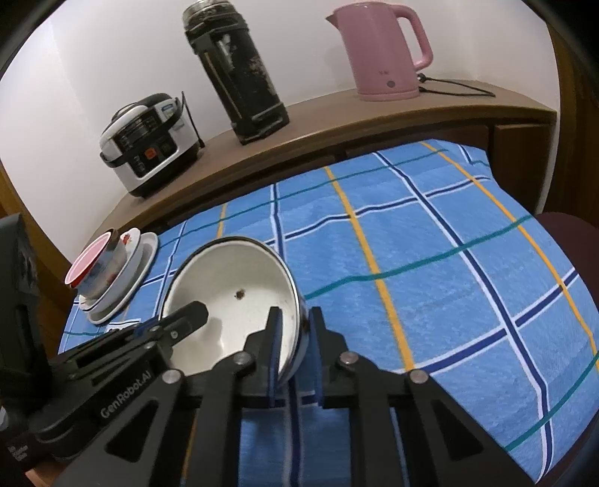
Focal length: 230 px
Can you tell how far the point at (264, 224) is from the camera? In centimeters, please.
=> 26 centimeters.
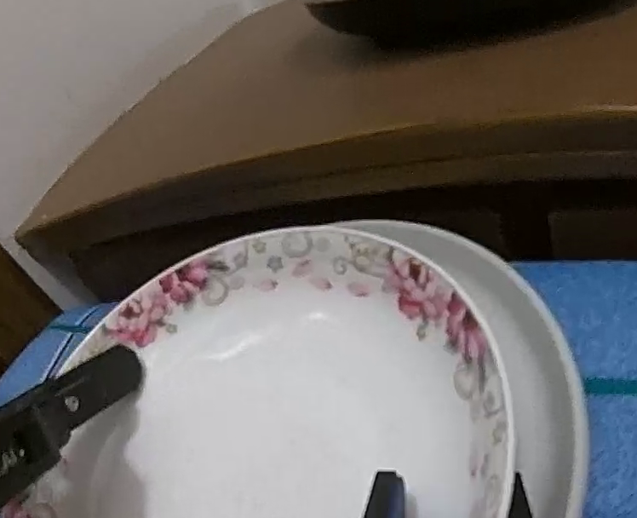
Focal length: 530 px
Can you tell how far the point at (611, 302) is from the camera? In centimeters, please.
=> 15 centimeters.
